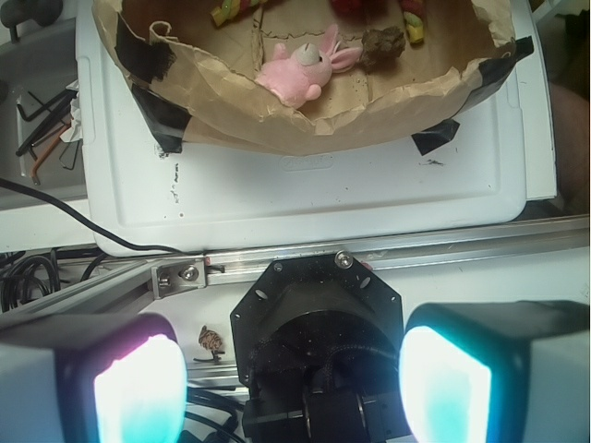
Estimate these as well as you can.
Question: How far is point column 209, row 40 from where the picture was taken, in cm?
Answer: It's roughly 25.8 cm from the lens.

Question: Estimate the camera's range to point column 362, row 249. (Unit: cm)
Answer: It's about 26.4 cm away.

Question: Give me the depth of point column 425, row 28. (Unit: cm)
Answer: That's 23.8 cm.

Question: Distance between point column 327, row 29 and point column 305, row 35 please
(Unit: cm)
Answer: 1.9 cm or so.

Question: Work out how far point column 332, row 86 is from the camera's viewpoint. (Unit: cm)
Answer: Estimated at 25.3 cm.

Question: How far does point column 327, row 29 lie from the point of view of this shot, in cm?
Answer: Estimated at 24.8 cm.

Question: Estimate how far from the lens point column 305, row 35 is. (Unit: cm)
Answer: 25.3 cm, roughly.

